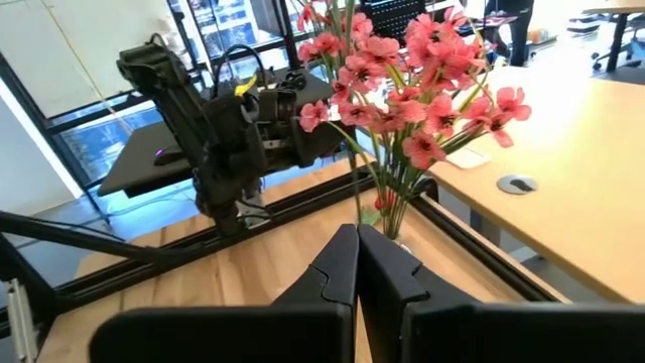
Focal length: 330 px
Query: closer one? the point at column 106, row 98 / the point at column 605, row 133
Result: point at column 605, row 133
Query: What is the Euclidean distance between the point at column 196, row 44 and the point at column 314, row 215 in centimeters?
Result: 277
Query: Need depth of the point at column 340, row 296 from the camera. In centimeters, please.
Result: 6
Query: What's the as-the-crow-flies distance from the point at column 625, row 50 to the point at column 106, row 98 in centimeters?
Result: 452
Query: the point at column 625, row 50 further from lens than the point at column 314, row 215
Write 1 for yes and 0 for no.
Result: 1
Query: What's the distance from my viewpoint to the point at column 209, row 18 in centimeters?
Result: 294
